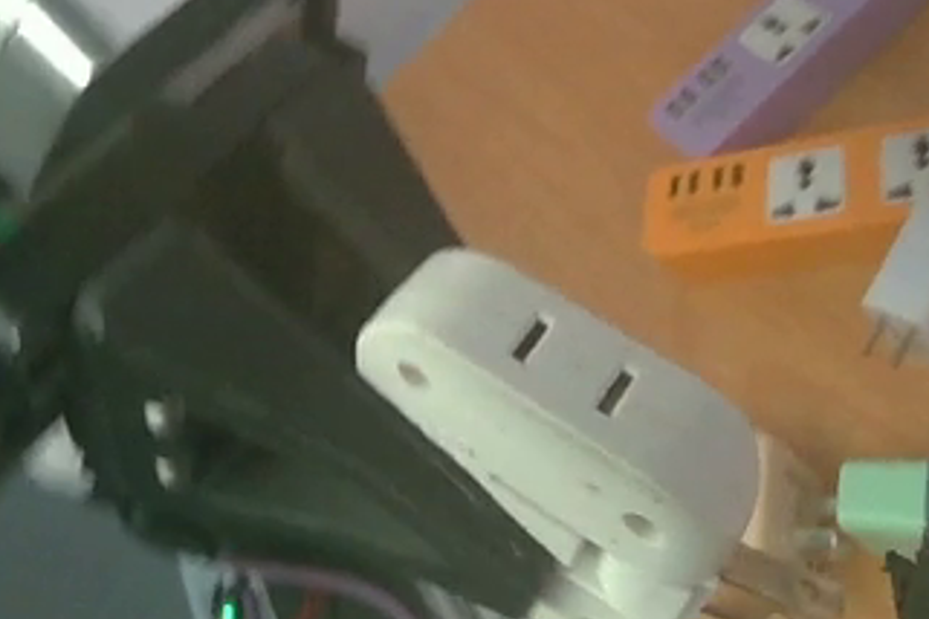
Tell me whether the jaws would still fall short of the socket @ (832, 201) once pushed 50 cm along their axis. No
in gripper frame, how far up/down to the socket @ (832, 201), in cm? Down 16.0 cm
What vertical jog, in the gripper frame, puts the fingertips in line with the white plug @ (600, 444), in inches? Down 0.8 in
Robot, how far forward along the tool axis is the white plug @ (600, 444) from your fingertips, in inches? 1.5 in
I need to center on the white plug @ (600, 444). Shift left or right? Right
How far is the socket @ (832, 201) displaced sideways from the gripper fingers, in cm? Right 17.4 cm
